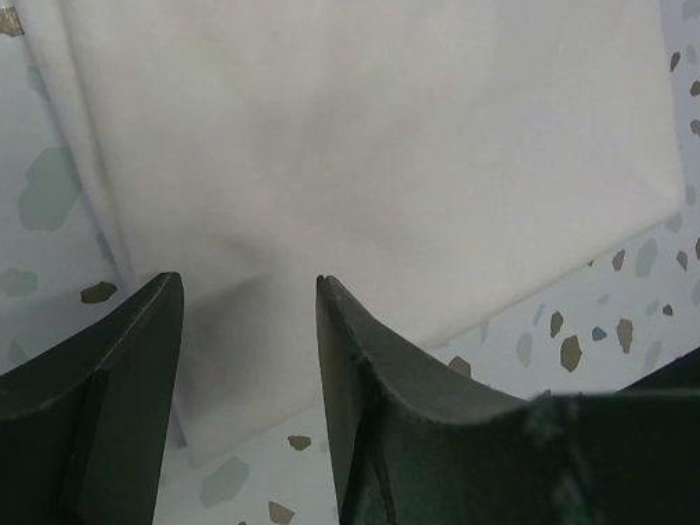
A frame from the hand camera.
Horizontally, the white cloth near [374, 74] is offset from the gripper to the right.
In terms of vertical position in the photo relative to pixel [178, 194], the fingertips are further down.
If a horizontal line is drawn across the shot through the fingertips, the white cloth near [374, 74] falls above it.
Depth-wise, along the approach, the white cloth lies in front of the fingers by 3.1in.
